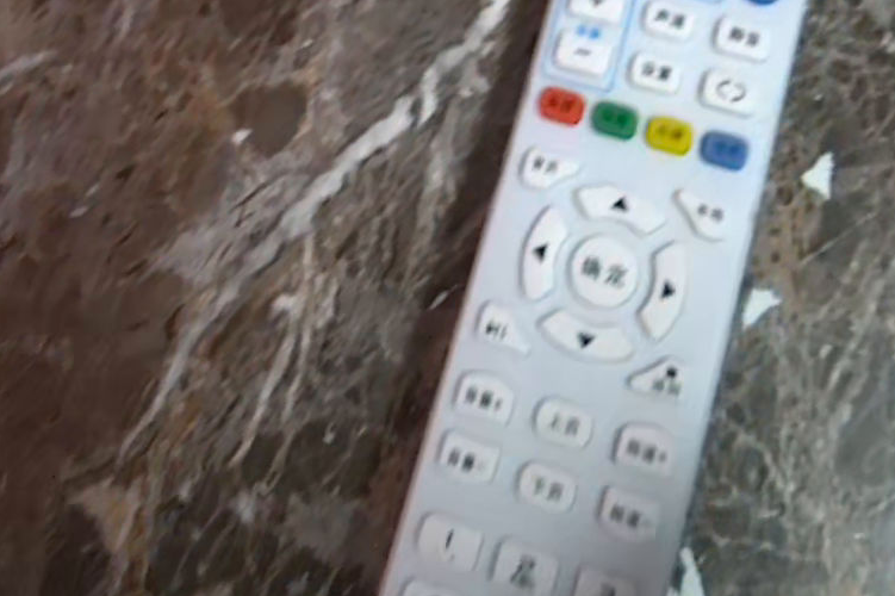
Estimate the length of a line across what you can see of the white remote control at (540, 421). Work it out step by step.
Real span ≈ 4.9 cm
Endpoints: (437, 396), (701, 460)
Apparent span = sqrt((701 - 437)^2 + (460 - 396)^2) = 272 px
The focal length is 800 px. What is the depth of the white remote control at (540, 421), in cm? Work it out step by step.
Distance from the camera = focal length * real span / apparent span = 800 * 4.9 / 272 = 14.4 cm
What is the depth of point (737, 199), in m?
0.150
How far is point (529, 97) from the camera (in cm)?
15.8
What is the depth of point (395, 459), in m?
0.167
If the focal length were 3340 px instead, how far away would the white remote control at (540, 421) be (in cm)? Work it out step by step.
Distance from the camera = focal length * real span / apparent span = 3340 * 4.9 / 272 = 60.2 cm
